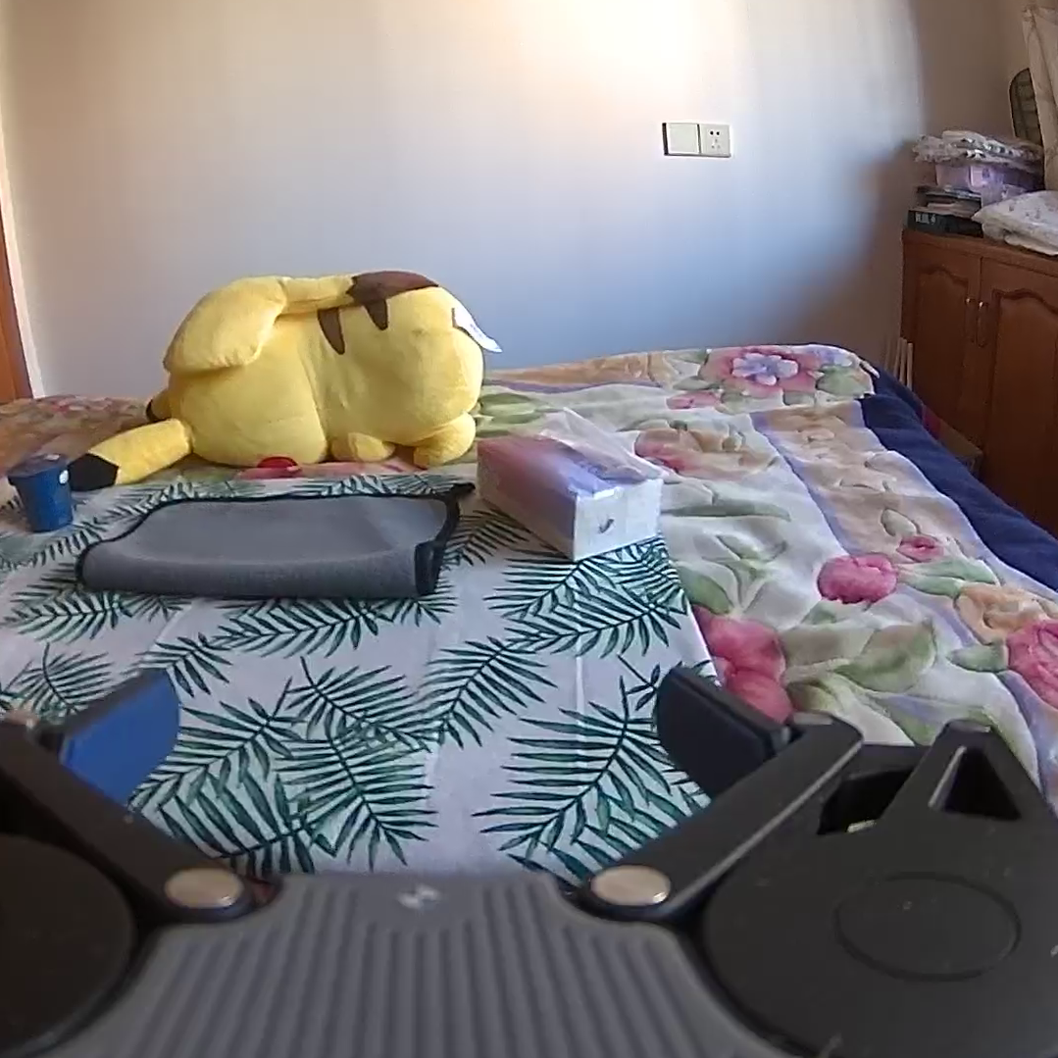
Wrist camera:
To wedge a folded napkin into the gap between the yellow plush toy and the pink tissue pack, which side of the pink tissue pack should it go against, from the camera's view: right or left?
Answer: left
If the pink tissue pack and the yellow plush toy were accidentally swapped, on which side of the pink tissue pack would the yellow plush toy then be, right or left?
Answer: right
